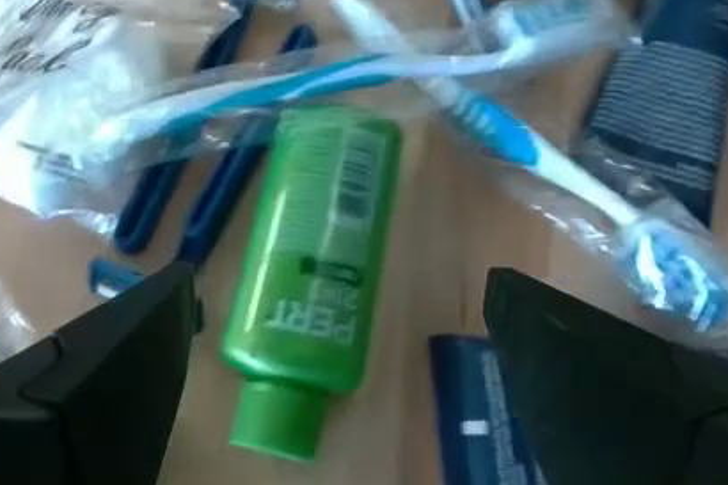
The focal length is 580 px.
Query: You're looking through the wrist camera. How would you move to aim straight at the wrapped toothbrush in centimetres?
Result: 5.6 centimetres right, then 1.6 centimetres up
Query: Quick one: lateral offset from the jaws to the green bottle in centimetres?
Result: 0.4 centimetres left
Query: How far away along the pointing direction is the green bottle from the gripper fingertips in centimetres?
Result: roughly 3.6 centimetres
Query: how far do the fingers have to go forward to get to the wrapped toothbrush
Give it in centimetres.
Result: roughly 8.3 centimetres
